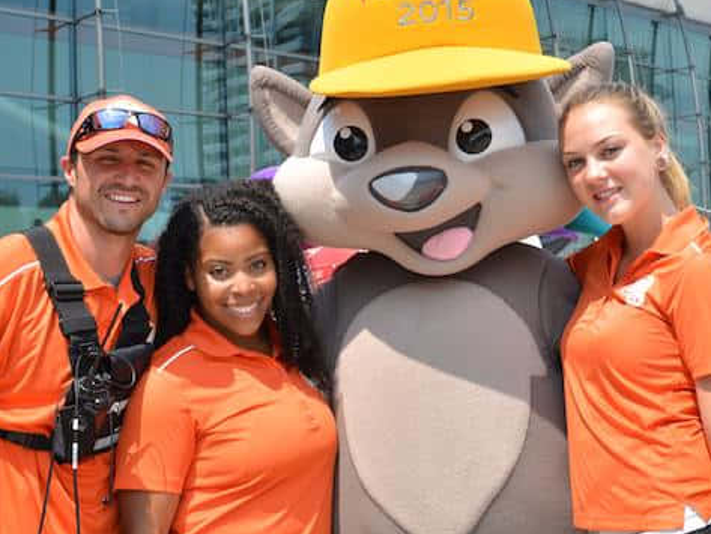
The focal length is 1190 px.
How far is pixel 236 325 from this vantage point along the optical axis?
8.53 ft

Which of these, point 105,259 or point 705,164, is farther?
point 705,164

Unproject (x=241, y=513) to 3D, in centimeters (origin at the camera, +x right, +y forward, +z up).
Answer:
(-23, 247, -50)

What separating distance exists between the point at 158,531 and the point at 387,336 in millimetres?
677

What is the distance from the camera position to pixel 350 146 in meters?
2.88

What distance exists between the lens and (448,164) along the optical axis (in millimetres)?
2753

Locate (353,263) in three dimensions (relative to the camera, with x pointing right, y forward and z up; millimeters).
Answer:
(-2, 3020, 9)

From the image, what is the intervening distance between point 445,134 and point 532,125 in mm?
230

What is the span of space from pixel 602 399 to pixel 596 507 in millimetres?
215

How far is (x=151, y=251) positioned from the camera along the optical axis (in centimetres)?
290

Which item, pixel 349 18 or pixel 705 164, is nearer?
pixel 349 18

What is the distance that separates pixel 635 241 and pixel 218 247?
0.90m

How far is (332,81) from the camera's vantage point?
2.80m

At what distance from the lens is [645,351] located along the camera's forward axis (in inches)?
92.4

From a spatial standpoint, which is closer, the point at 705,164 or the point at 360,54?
the point at 360,54

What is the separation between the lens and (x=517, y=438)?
2.61 metres

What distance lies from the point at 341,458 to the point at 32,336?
0.73m

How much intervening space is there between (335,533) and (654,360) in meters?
0.85

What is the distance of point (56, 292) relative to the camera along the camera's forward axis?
2.57 meters

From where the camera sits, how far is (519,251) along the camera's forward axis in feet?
9.53

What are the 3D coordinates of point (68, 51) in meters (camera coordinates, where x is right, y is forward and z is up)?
(-4.08, 17.15, 3.08)
